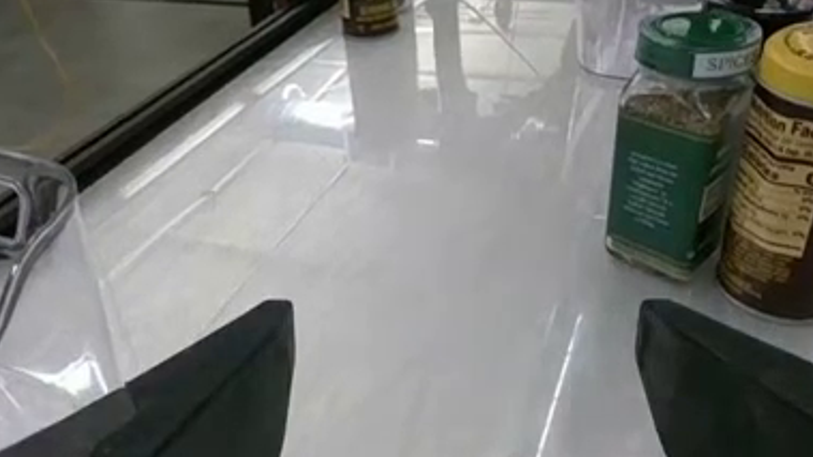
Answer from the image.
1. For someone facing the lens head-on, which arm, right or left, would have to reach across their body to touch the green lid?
right
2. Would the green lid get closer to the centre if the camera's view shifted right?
yes
